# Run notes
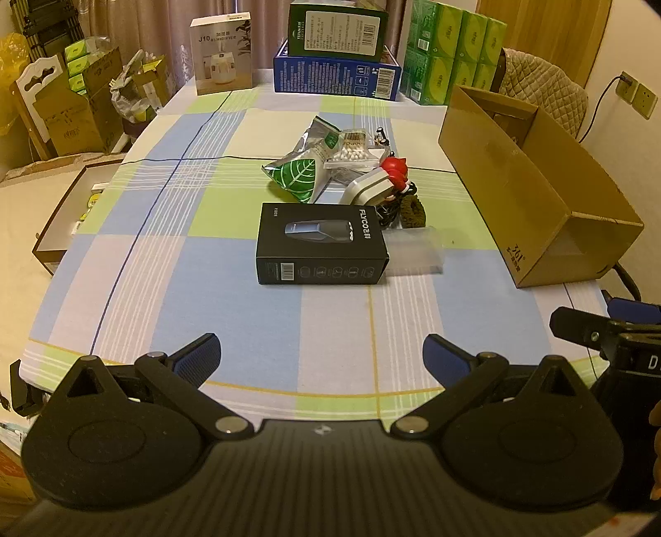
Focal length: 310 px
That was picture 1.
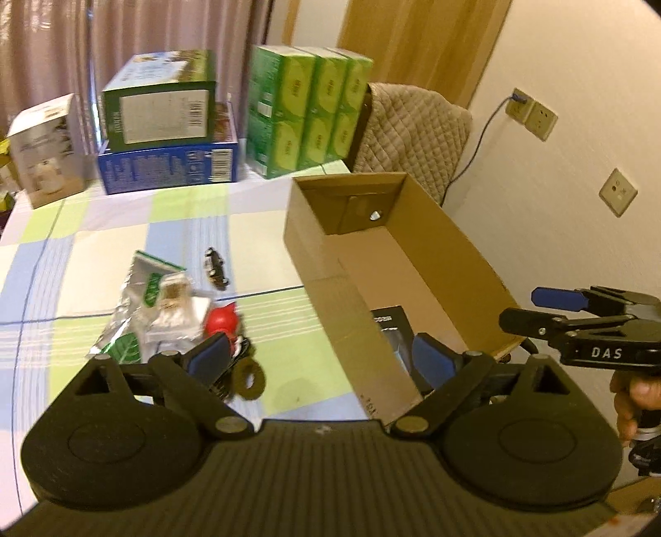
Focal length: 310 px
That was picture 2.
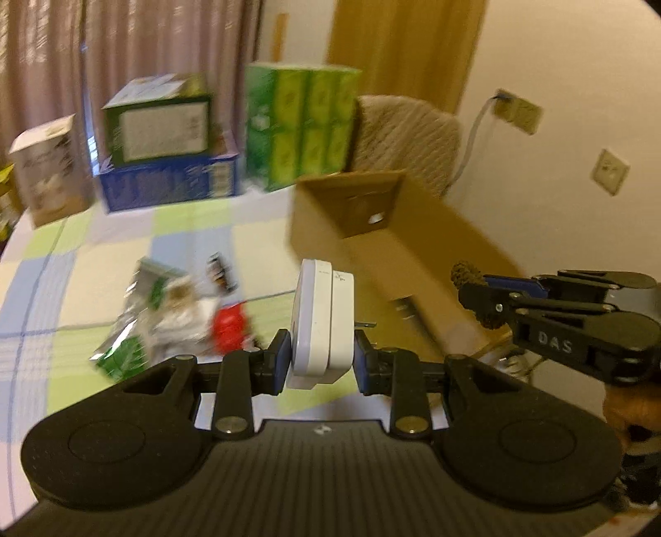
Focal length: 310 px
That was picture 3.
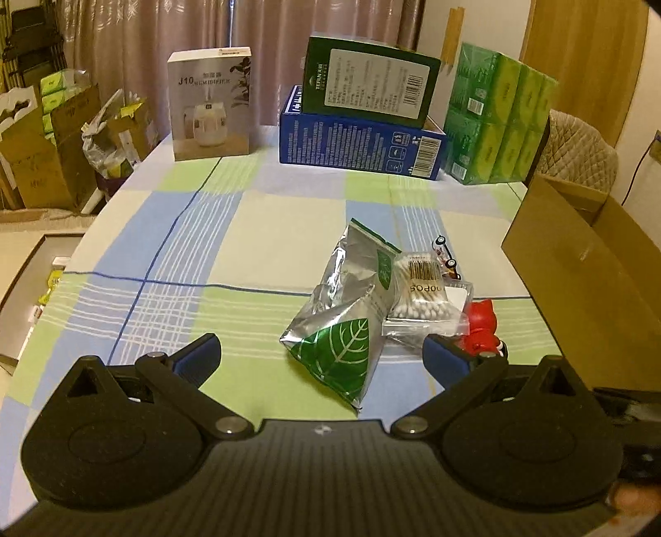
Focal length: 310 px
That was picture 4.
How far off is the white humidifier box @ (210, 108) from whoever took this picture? 430 mm
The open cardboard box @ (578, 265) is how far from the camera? 255 mm
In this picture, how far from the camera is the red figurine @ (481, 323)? 254 mm
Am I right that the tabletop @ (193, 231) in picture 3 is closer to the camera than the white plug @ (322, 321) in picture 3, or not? nope
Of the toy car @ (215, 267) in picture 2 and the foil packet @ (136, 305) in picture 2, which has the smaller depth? the foil packet
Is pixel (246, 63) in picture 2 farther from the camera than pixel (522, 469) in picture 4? yep
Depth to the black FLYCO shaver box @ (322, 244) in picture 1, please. 299 mm
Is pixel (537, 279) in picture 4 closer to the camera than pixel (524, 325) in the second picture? nope
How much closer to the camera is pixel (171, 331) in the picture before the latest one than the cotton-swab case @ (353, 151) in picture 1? 98 mm
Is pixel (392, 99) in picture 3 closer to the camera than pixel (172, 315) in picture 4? nope
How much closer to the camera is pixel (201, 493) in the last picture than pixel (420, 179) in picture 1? 423 mm
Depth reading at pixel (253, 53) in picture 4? 1158 mm
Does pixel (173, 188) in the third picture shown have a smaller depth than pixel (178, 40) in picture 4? yep
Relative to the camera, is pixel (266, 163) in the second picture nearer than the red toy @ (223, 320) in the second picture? nope
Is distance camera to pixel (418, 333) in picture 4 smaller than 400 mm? yep
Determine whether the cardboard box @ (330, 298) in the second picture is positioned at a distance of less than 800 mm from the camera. yep
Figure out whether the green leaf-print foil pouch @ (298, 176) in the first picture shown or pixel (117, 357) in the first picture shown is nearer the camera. pixel (117, 357) in the first picture shown
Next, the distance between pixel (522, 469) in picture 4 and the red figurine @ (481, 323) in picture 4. 241 mm
